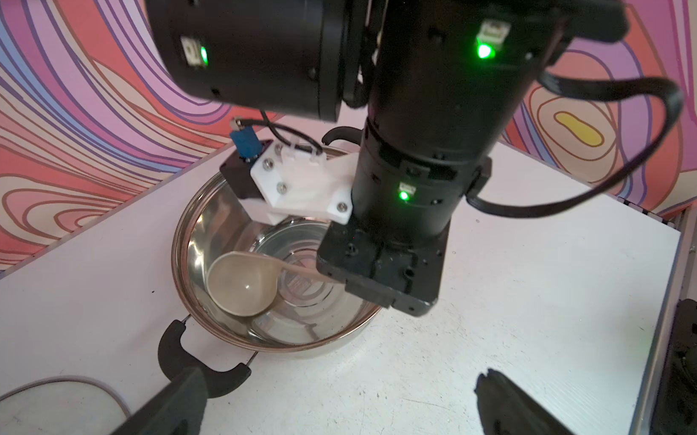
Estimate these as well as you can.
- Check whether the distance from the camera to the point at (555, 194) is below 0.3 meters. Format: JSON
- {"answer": false}
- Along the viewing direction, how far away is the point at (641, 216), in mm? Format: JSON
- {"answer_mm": 493}
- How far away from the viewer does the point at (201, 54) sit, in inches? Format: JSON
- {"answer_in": 3.3}
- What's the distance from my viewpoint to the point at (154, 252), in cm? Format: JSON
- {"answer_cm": 43.2}
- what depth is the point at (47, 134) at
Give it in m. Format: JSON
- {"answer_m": 0.395}
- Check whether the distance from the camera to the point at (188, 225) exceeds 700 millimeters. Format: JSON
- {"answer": false}
